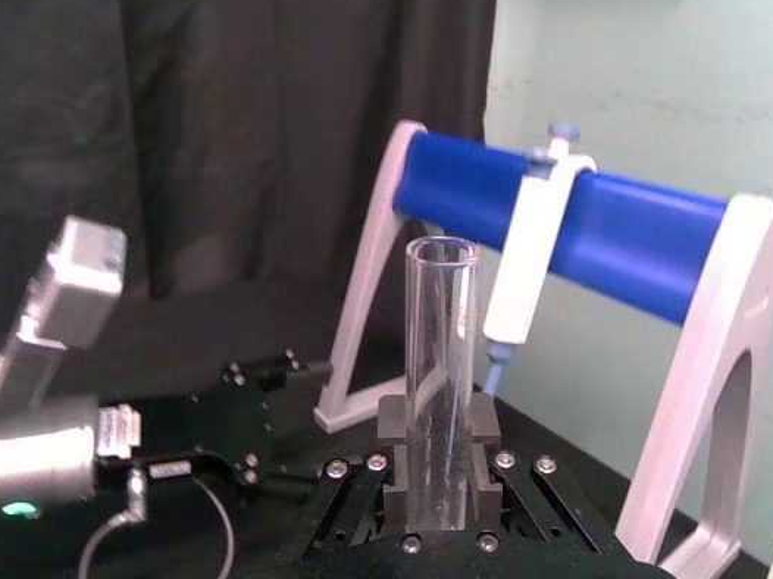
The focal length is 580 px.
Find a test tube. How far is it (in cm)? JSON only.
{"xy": [426, 410], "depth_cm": 14.1}
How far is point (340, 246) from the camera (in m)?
0.875
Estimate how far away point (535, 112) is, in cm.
84.1
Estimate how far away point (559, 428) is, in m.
0.925
